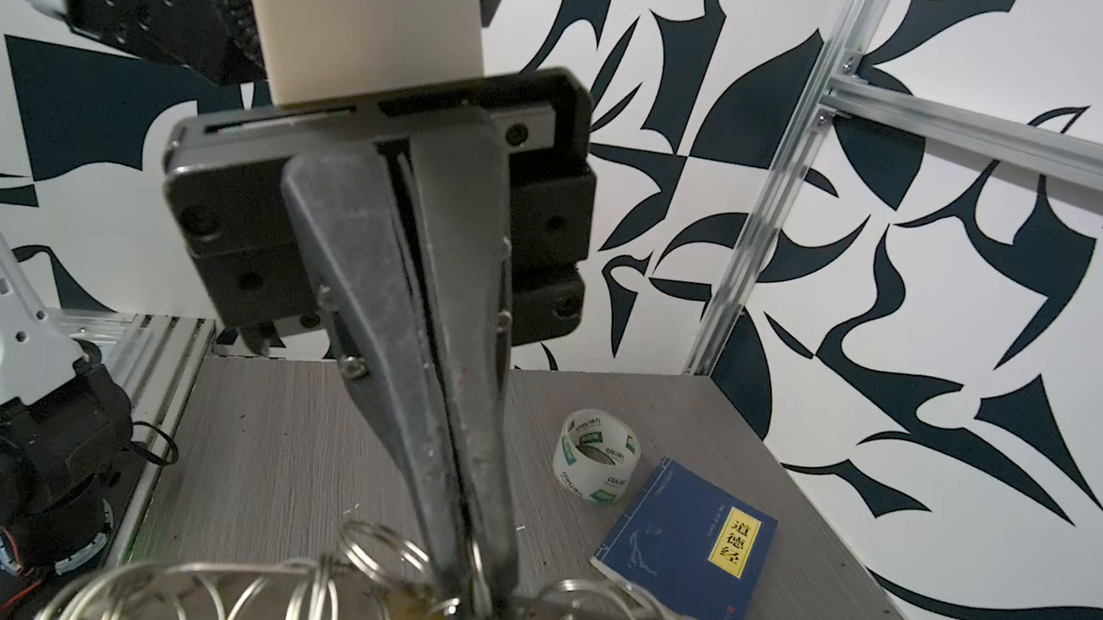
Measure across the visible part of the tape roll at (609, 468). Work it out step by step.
Actual span ≈ 10.3 cm
Opposite edges: (579, 496), (611, 414)
Span in pixels = √((611 - 579)² + (496 - 414)²) = 88 px
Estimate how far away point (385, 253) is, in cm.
10.0
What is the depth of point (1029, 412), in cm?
48.5
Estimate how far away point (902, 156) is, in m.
0.605
